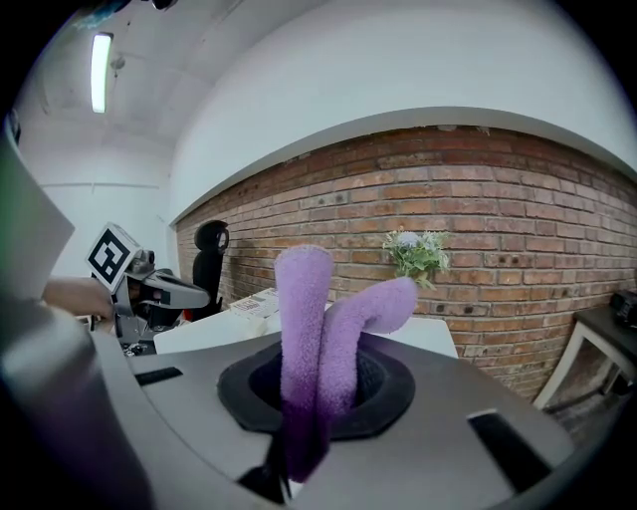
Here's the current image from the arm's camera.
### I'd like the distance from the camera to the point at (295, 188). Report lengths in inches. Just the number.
27.4

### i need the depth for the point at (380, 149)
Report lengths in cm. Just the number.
48.9

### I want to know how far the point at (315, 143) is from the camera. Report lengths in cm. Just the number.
53.5

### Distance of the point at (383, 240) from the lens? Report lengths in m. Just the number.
0.525

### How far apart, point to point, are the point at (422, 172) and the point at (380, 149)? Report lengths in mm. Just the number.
181

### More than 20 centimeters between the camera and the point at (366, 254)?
Yes.

